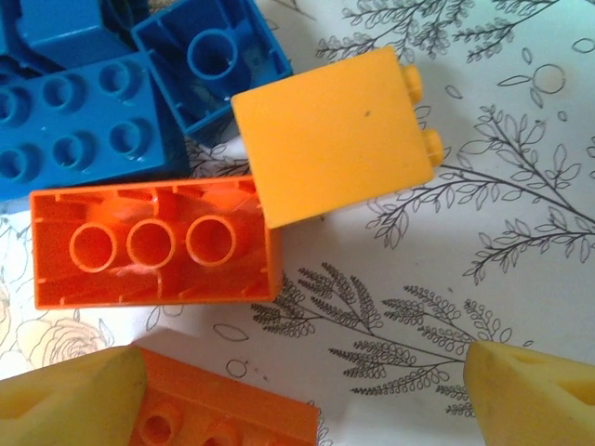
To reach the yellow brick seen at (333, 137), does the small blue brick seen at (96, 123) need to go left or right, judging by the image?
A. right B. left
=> A.
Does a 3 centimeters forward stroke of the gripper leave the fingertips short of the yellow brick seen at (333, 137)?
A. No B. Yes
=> A.
